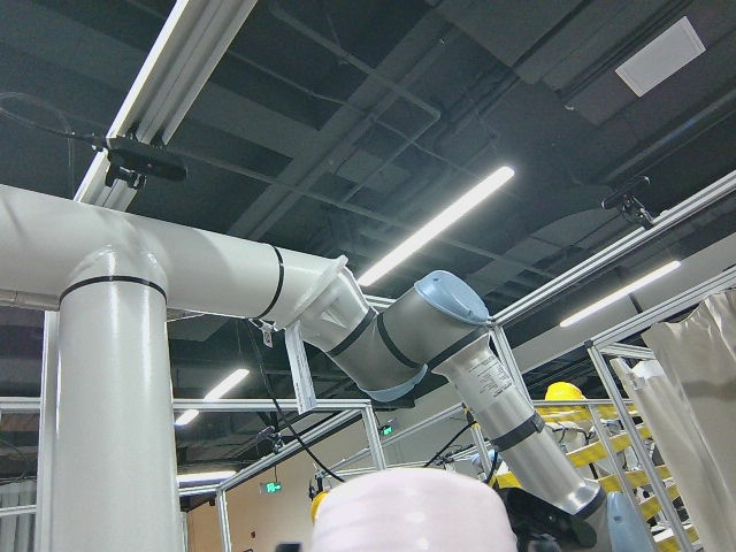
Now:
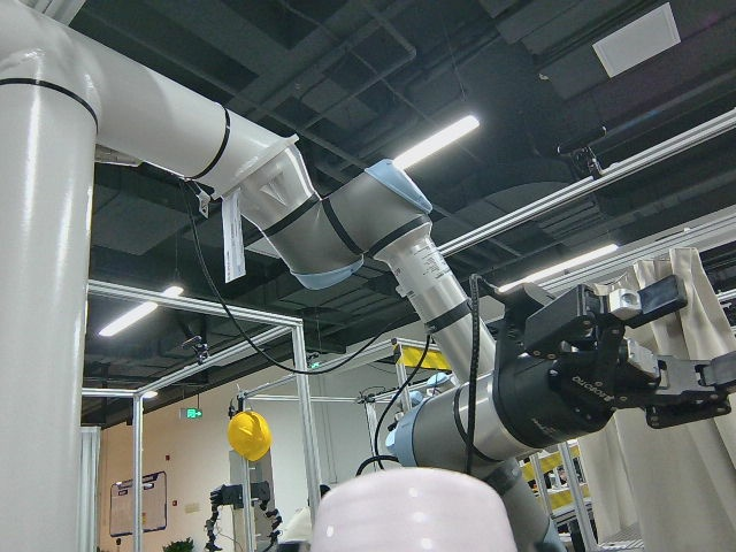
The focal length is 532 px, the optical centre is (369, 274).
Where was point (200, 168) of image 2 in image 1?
[261, 310]
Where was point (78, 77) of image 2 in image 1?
[145, 261]
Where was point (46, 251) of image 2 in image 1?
[137, 441]
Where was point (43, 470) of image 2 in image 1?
out of view
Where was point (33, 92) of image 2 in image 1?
[109, 288]
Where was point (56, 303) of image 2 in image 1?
[152, 491]
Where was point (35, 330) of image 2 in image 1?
[136, 525]
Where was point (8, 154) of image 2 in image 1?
[93, 352]
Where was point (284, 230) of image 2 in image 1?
[347, 350]
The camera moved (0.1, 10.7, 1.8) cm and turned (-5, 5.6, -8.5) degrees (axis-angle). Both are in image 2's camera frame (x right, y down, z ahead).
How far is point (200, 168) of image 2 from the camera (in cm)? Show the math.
In image 1: (261, 310)
Lens distortion: small
Without the rotation = (261, 310) rotated by (5, -5.6, 8.5) degrees = (205, 243)
Shift in y = 243 - 168 = 75 px
Pixels from centre = 243 - 274 = -31 px
Depth = (focal length * move down - pixels from centre * move ahead) / shift = (532 * 10.7 - (-31) * 1.8) / 75 = (5692.4 - (-55.8)) / 75 = 5748.2 / 75 = 76.6 cm
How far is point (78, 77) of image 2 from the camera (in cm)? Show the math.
In image 1: (145, 261)
Lens distortion: small
Without the rotation = (145, 261) rotated by (5, -5.6, 8.5) degrees = (87, 174)
Shift in y = 174 - 77 = 97 px
Pixels from centre = 174 - 274 = -100 px
Depth = (focal length * move down - pixels from centre * move ahead) / shift = (532 * 10.7 - (-100) * 1.8) / 97 = (5692.4 - (-180)) / 97 = 5872.4 / 97 = 60.5 cm
